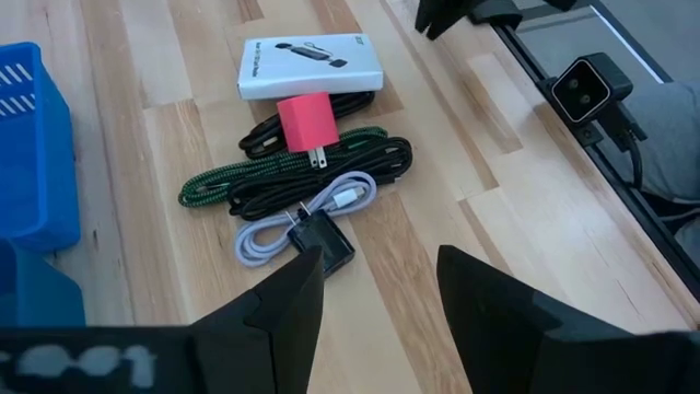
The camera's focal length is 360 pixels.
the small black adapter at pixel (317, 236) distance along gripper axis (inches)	4.8
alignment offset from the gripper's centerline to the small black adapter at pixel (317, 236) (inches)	left by 1.3 / down by 2.0
